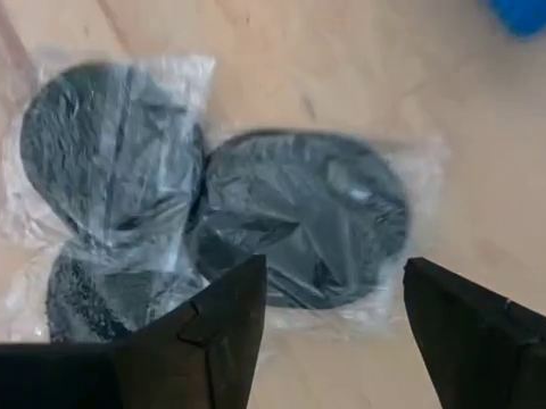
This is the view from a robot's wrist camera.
What is the depth value of pixel column 461, row 292?
a. 7cm
b. 12cm
Answer: a
please estimate depth for pixel column 383, row 127
a. 16cm
b. 36cm
c. 7cm
Answer: a
How far into the scene is pixel column 217, row 134, counting from the camera?
a. 10cm
b. 31cm
c. 54cm
d. 18cm
Answer: d
how far is it pixel column 33, row 284 to pixel column 383, row 127
a. 9cm
b. 19cm
c. 4cm
d. 2cm
Answer: b
How long would a straight line from pixel column 466, row 21 to pixel column 461, row 292 be?
a. 14cm
b. 4cm
c. 8cm
Answer: a
camera to pixel column 503, row 174 distance pls
a. 7cm
b. 15cm
Answer: b
How far from the camera would you say pixel column 33, row 284 is?
a. 20cm
b. 11cm
Answer: a
Pixel column 466, row 21 or pixel column 435, row 376: which one is nearer the camera?
a. pixel column 466, row 21
b. pixel column 435, row 376
Answer: b
